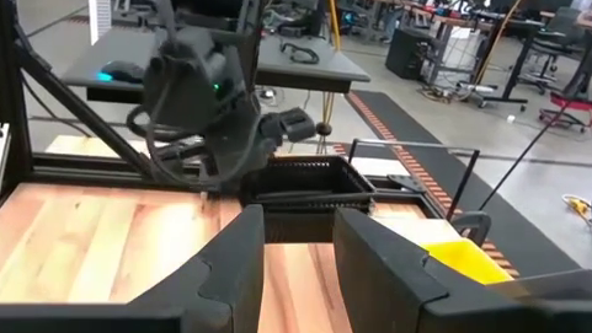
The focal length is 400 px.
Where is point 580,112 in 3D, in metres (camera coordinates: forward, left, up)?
(4.146, -2.832, 0.547)

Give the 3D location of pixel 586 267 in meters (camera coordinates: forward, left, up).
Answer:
(2.148, -1.474, -0.511)

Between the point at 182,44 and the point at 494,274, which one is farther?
the point at 494,274

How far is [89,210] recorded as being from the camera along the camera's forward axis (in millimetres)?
601

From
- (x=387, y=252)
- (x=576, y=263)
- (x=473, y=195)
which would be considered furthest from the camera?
(x=473, y=195)

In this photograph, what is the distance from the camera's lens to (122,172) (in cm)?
68.1

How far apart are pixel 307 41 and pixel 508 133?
9.627ft

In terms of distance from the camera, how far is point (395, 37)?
4.682 meters

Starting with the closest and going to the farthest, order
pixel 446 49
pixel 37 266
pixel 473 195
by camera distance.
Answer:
pixel 37 266 → pixel 473 195 → pixel 446 49

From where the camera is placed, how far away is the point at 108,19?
9.896ft

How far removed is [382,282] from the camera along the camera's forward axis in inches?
2.97

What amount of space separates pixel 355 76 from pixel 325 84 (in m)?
0.080

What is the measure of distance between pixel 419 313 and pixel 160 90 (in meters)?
0.299

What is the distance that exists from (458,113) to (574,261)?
6.311ft

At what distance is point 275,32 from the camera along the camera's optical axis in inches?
52.00

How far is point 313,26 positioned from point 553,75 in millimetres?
4352

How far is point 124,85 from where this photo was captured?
917 mm

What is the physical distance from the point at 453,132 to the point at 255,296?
3.561 m

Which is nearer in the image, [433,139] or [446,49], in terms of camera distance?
[433,139]

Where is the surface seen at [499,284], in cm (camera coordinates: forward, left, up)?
(38.2, -18.5, -10.8)

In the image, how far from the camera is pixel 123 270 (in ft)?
1.683

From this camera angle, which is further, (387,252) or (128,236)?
(128,236)

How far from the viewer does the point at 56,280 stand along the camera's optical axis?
478mm
